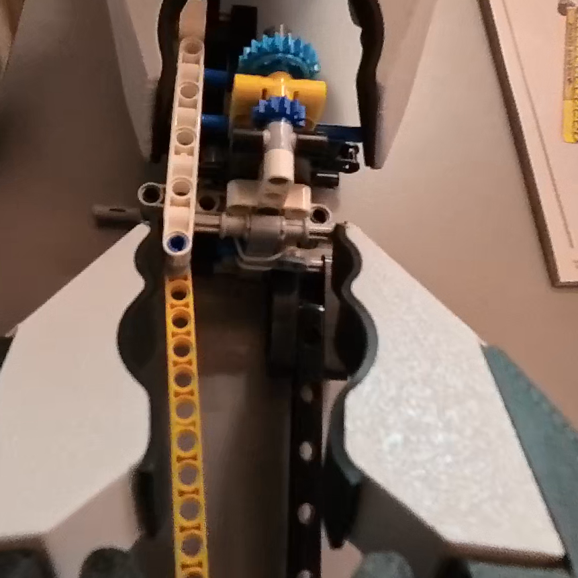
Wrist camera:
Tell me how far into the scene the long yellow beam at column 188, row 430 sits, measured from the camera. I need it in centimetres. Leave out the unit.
13.5
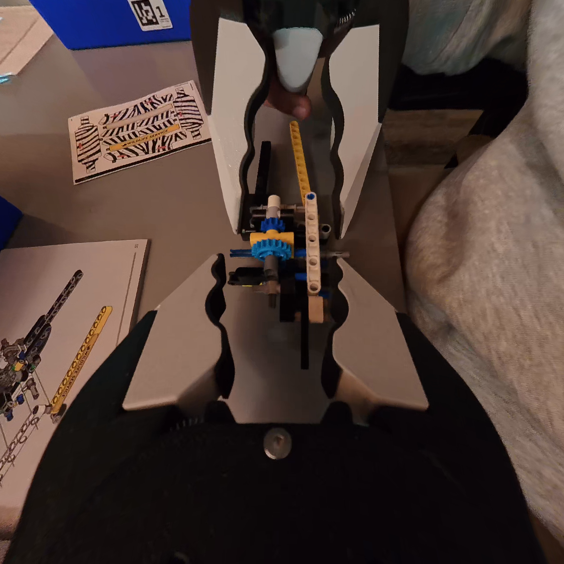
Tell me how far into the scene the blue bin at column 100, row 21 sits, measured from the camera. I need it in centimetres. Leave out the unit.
29.2
